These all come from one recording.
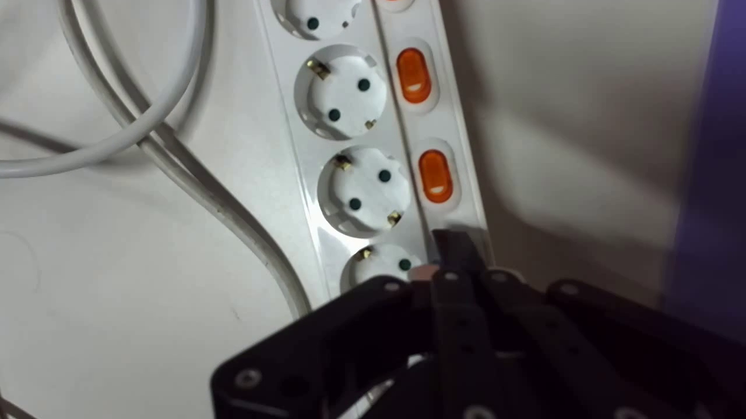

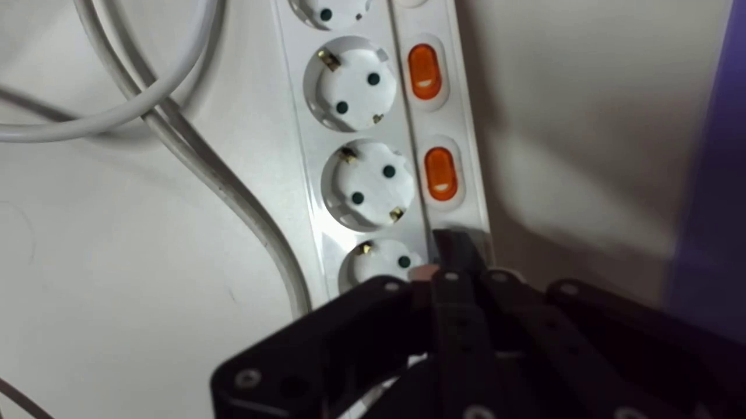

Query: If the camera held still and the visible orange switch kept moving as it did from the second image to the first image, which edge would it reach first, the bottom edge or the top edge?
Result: the bottom edge
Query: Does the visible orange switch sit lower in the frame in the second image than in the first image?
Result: no
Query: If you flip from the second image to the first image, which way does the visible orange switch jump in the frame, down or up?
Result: down
